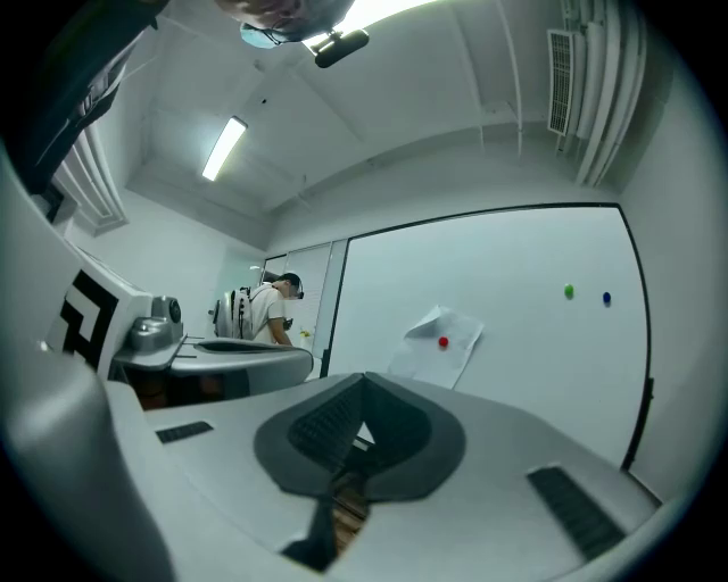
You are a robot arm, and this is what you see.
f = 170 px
Point column 302, row 274 to point column 315, row 218, how far?
1: 0.93 m
2: 1.84 m
3: 3.65 m
1: 0.93 m

How far does point column 269, row 301 sit from point column 337, row 244?
1: 1.79 m
2: 1.24 m
2: 1.24 m

Looking at this photo, what's the depth of point column 482, row 223?
1: 0.49 m
2: 2.40 m
3: 1.41 m
4: 0.83 m
1: 0.49 m

How far into the scene is point column 404, row 256, counting from the camera?
1: 0.37 m
2: 0.63 m
2: 0.63 m

camera distance: point column 269, row 301 less than point column 337, row 244?
1: Yes
2: No
1: Yes

If I'm looking through this camera, how far away is point column 315, row 218?
1: 5.60 m
2: 2.58 m
2: 2.58 m

